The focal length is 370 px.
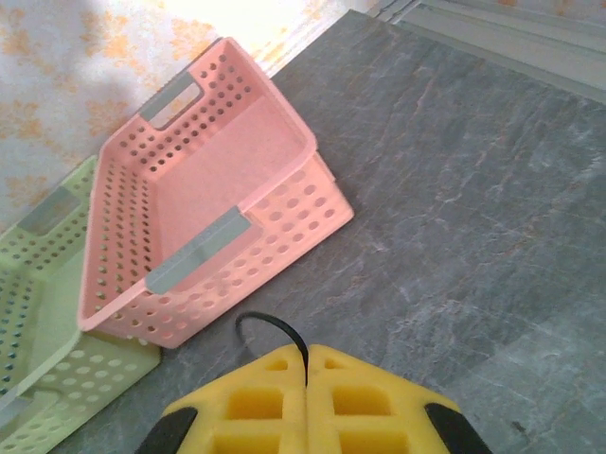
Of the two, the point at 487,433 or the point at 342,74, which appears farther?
the point at 342,74

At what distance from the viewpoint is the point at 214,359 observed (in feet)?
0.95

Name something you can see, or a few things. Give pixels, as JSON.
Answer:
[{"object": "black cable", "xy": [284, 327]}]

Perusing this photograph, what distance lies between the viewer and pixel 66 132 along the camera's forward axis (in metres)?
0.45

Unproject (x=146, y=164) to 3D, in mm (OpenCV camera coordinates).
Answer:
(-209, -78, 479)

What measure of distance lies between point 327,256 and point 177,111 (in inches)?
11.82

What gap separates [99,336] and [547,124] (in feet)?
1.14

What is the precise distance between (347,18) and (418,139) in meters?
0.27

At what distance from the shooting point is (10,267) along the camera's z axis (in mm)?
487

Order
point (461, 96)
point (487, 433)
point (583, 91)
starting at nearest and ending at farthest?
point (487, 433)
point (583, 91)
point (461, 96)

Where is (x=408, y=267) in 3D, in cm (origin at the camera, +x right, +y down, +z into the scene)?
(6.7, 2.9, 24.4)

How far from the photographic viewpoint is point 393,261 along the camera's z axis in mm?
252

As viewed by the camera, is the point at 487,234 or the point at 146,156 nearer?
the point at 487,234

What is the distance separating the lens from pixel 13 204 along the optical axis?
0.48 m

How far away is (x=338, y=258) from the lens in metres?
0.28

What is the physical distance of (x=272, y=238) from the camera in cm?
26.3

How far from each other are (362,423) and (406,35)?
1.350 ft

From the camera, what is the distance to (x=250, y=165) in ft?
1.31
